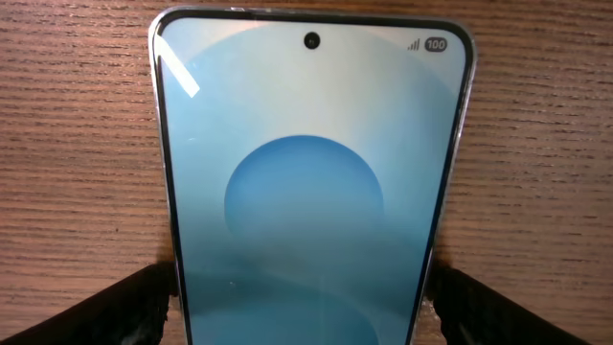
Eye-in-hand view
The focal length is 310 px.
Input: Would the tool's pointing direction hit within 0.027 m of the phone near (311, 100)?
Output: No
